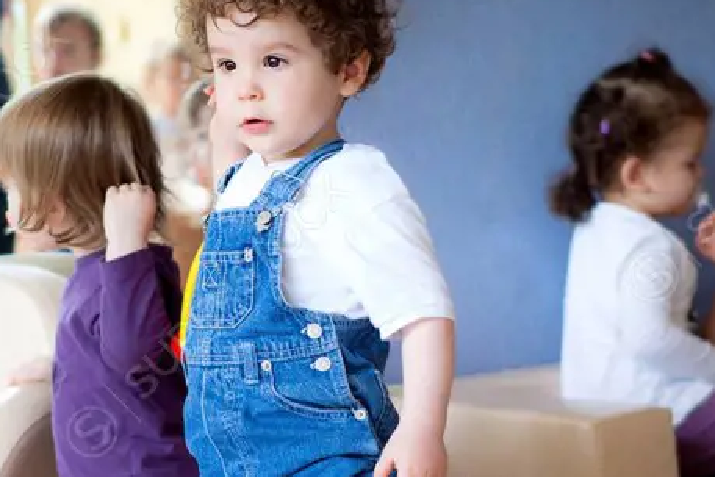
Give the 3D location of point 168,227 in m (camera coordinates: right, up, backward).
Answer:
(-0.38, 0.02, -3.80)

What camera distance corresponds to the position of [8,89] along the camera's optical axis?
12.4ft

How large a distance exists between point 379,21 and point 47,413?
3.10 feet

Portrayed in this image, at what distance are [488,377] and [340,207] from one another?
1.50 metres

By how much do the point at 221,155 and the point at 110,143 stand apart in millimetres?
205

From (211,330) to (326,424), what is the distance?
201 mm

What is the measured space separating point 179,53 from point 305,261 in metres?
1.44

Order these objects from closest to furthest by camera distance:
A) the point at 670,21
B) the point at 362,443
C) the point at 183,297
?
the point at 362,443 < the point at 183,297 < the point at 670,21

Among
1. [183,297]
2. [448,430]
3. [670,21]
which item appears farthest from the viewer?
[670,21]

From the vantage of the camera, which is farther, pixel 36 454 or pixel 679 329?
pixel 679 329

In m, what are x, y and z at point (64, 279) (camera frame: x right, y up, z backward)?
(-0.52, -0.07, -3.35)

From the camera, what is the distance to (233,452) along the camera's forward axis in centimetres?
247

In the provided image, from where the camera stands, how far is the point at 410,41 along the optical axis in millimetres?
3943

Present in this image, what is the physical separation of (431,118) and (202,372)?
157cm

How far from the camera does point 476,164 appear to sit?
4016 mm

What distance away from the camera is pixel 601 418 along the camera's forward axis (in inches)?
131

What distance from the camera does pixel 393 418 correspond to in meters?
2.52

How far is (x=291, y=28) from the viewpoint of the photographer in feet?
8.12

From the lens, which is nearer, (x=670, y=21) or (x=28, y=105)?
(x=28, y=105)

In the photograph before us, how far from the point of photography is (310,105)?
98.2 inches

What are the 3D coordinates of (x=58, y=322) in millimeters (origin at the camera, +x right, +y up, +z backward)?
(-485, -137, -3058)

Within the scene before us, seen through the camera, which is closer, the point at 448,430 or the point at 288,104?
the point at 288,104

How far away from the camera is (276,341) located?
2447mm
